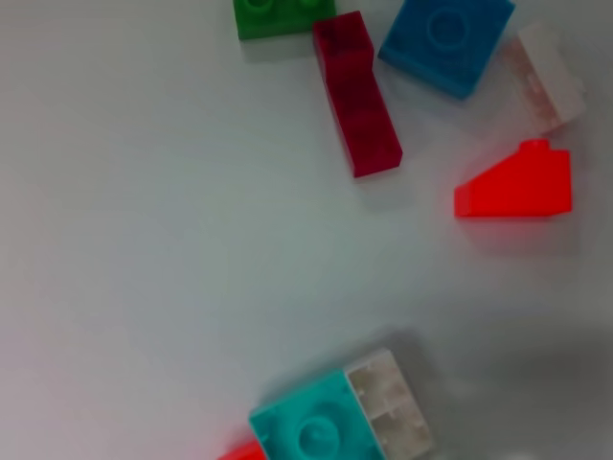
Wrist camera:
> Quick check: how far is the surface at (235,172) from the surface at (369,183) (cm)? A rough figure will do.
About 4 cm
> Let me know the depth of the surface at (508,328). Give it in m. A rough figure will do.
About 0.19 m
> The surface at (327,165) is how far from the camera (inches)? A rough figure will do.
About 7 in
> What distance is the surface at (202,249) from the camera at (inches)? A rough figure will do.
About 7 in
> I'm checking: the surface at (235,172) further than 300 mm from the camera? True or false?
False
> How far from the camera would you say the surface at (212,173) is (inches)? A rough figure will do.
About 7 in
